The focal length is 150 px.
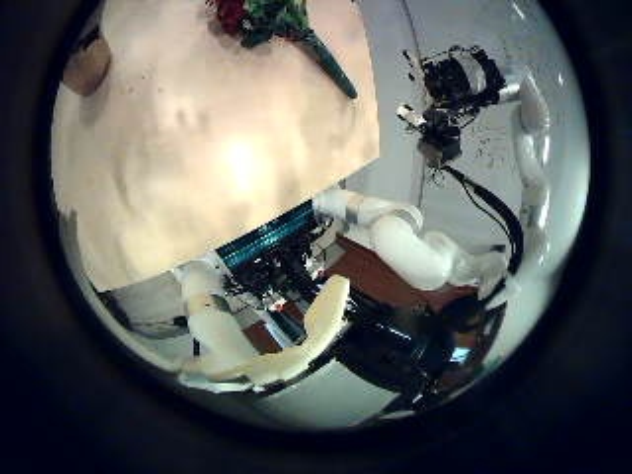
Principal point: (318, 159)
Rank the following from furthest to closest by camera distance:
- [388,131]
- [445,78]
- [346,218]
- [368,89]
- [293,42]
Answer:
1. [388,131]
2. [368,89]
3. [346,218]
4. [293,42]
5. [445,78]

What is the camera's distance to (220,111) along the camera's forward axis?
26.0cm

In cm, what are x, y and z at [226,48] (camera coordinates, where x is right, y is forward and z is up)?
(-19.6, 23.7, 23.8)

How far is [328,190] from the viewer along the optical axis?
0.526 m

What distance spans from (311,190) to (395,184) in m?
1.084

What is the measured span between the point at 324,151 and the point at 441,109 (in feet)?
1.101

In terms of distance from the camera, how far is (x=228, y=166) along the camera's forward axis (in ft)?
0.937

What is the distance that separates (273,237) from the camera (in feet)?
1.488

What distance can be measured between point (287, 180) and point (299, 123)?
0.156m

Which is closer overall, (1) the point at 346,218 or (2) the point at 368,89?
(1) the point at 346,218

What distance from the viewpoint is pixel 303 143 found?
0.413 m

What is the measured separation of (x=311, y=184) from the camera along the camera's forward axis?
0.451 meters

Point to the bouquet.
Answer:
[277,24]

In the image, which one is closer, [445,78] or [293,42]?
[445,78]

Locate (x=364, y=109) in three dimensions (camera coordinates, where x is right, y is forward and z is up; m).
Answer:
(0.200, 0.615, 0.219)

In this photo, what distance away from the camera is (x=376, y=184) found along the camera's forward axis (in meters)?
1.406

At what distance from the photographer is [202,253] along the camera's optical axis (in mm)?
248

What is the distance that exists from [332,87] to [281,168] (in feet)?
1.020
